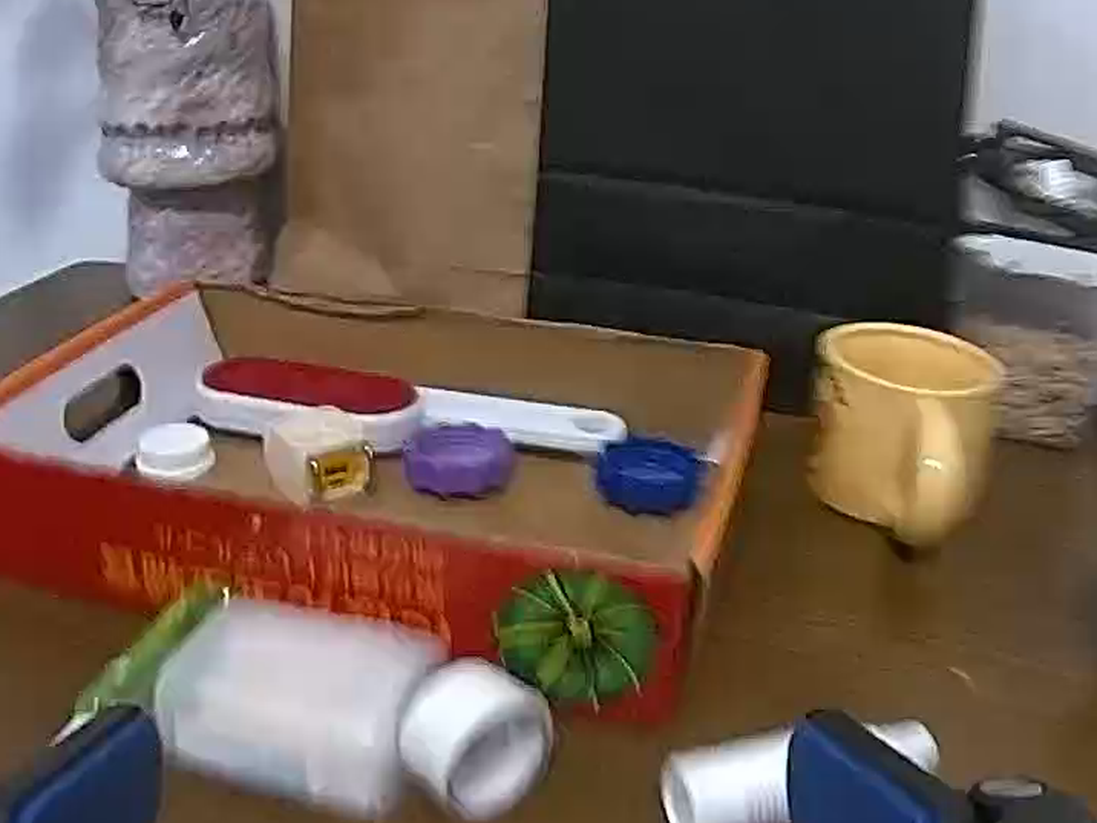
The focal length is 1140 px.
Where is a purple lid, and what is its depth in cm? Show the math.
Pixel: (457, 457)
Endpoints: (402, 460), (515, 460)
Size in the image = 515 - 402 = 113 px
Real size ≈ 5.5 cm
Depth = focal length · real size / size in the image = 1140 · 5.5 / 113 = 55.5 cm
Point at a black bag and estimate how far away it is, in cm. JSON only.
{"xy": [760, 86], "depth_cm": 60.2}
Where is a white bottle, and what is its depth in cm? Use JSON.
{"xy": [354, 714], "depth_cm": 35.5}
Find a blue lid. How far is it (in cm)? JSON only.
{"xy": [648, 477], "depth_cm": 54.0}
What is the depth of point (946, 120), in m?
0.567
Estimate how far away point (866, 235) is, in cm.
61.0
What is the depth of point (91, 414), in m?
0.553
